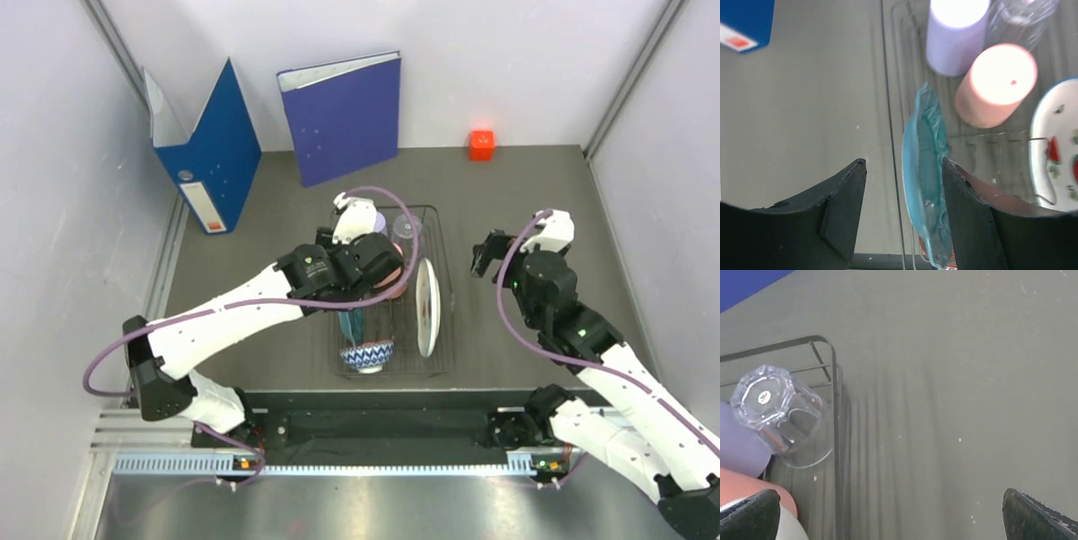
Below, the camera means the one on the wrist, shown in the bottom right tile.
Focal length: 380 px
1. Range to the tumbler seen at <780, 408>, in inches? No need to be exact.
Approximately 13 in.
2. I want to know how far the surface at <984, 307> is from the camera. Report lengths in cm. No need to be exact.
The surface at <984, 307> sits about 48 cm away.
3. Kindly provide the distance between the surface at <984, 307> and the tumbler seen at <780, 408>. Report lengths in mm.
Close to 284 mm.
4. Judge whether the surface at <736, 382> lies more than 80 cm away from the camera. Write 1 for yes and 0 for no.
0
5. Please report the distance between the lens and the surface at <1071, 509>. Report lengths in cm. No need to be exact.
The surface at <1071, 509> sits about 34 cm away.
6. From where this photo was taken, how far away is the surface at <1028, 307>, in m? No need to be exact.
0.46 m from the camera.
